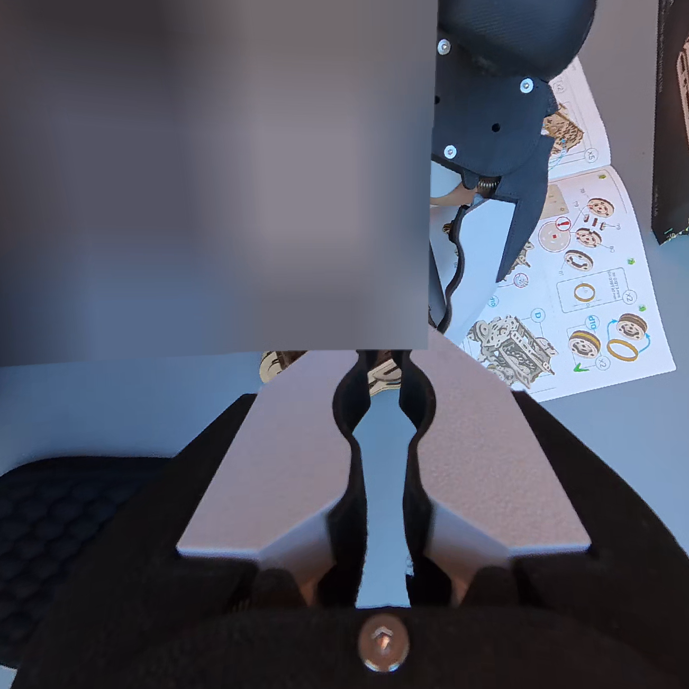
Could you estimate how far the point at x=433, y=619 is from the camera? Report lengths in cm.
5.1 cm.
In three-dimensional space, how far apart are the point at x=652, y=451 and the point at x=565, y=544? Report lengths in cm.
26.6 cm.
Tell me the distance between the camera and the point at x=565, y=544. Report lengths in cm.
6.1 cm.
